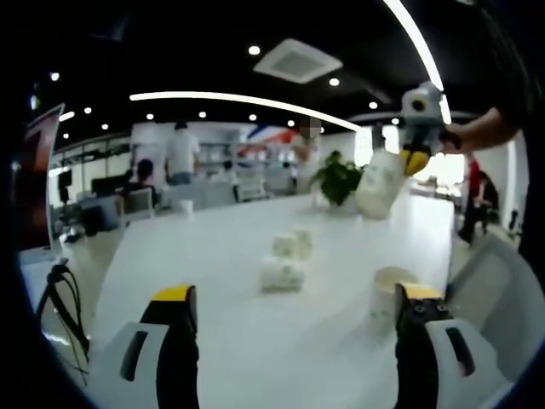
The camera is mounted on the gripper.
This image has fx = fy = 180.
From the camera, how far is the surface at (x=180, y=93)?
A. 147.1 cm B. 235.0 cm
B
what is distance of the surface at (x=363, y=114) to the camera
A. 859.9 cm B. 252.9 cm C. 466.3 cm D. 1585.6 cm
C
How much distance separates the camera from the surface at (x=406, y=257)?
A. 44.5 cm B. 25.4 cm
A
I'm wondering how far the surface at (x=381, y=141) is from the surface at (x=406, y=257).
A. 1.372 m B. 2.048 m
B
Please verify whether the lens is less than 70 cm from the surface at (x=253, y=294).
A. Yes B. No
A
